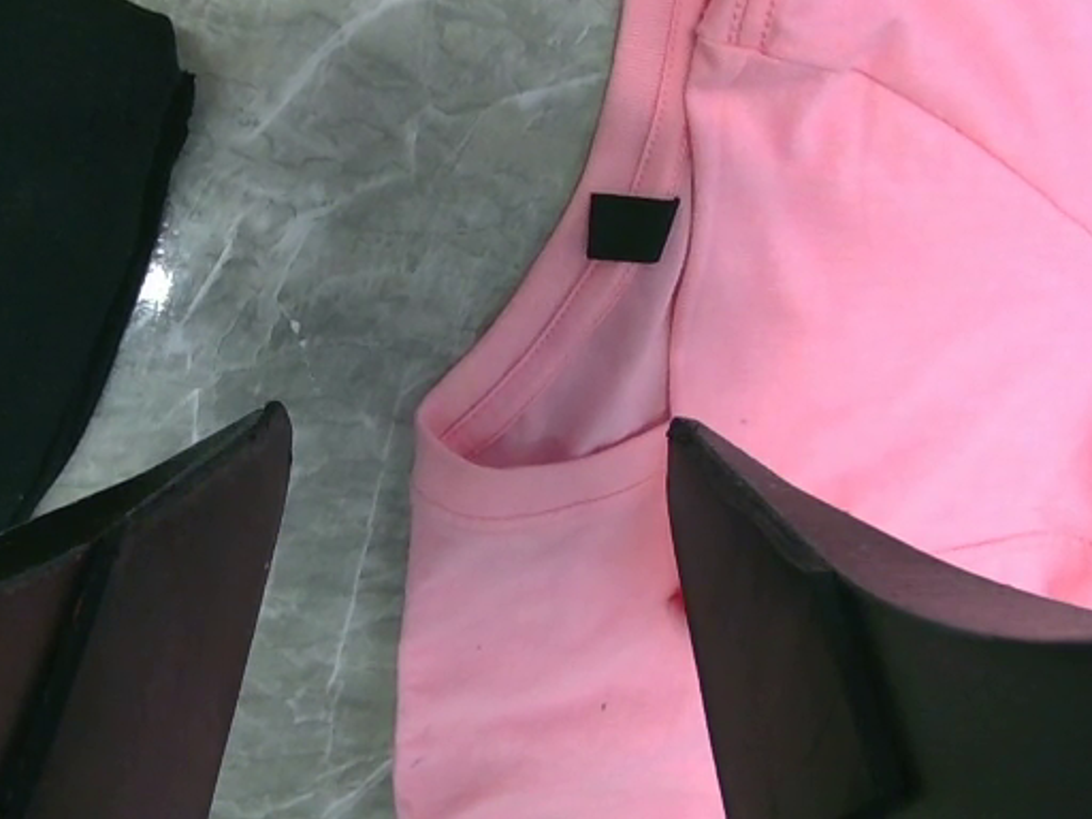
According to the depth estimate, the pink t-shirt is 0.204 m from the camera.
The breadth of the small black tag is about 0.019 m.
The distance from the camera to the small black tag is 0.202 m.
